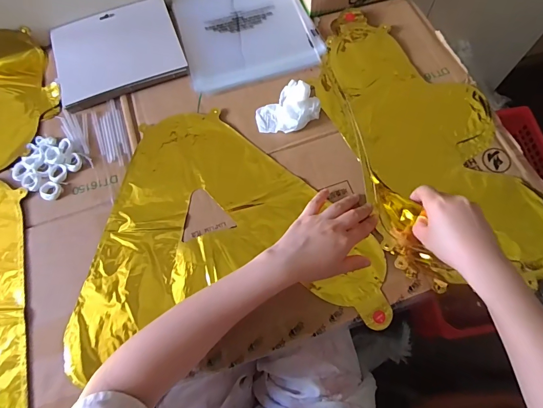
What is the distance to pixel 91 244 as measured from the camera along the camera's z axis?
460 millimetres

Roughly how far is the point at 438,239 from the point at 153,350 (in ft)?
1.031

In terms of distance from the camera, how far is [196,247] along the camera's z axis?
1.503ft

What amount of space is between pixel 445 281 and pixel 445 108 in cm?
24.0

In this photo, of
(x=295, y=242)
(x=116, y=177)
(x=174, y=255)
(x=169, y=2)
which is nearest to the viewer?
(x=295, y=242)

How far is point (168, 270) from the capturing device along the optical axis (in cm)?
44.9

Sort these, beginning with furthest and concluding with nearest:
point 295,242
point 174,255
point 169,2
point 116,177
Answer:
point 169,2 → point 116,177 → point 174,255 → point 295,242

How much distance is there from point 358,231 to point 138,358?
0.927 ft

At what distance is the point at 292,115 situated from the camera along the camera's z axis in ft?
1.620

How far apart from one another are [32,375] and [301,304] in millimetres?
333

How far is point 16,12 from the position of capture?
58.7 centimetres

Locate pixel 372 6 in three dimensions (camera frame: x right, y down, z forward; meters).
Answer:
(0.172, -0.338, 0.596)

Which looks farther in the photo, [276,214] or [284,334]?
[276,214]

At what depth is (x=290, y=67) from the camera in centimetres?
55.6

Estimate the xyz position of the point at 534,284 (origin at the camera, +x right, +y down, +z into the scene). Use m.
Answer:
(0.323, 0.099, 0.429)

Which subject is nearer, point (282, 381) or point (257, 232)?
point (257, 232)

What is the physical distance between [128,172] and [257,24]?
0.327 m

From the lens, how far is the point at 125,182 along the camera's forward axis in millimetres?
490

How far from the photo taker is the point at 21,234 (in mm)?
480

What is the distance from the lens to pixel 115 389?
1.053 feet

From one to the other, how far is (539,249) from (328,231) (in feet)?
0.920

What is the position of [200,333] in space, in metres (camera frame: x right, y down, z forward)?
(-0.071, 0.129, 0.348)

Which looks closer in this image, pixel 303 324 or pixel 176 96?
pixel 303 324
